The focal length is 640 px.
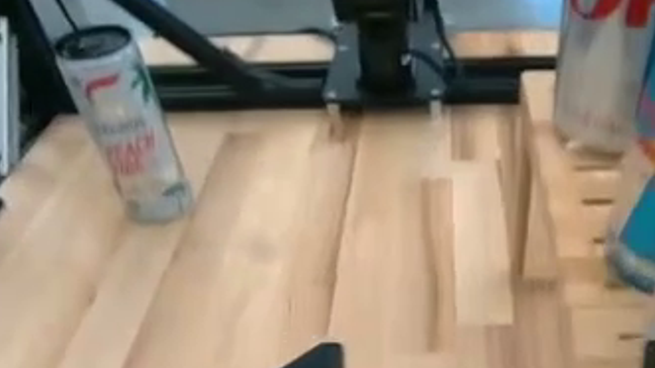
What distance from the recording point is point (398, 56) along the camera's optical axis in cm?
67.6

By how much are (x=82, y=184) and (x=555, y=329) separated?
455 millimetres

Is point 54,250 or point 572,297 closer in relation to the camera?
point 572,297

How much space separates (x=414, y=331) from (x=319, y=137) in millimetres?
276

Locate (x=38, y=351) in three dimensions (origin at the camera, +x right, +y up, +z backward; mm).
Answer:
(-202, -120, -484)

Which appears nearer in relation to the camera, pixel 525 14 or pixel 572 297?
pixel 572 297

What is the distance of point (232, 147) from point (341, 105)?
0.12m

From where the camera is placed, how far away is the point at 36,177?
0.67m

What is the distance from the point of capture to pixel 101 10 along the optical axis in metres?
0.77

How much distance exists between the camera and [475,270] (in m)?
0.49

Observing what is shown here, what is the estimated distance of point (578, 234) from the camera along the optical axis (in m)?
0.27

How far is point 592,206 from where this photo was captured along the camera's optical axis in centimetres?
28.5

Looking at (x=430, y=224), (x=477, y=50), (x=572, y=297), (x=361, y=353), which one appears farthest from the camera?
(x=477, y=50)

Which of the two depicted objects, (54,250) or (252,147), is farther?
(252,147)

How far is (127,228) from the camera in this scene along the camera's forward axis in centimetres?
58.7

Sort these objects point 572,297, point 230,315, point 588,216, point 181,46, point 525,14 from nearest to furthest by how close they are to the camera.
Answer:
point 572,297 < point 588,216 < point 230,315 < point 181,46 < point 525,14

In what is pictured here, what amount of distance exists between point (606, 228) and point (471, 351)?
0.19 meters

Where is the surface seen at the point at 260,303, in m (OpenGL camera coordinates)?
(-0.049, -0.091, -0.492)

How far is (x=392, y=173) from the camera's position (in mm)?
604

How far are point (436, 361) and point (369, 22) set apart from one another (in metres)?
0.37

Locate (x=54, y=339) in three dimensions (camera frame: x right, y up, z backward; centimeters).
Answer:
(-19.4, -11.4, -49.1)

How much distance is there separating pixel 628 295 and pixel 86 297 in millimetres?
420

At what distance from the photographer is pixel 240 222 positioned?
0.57 metres
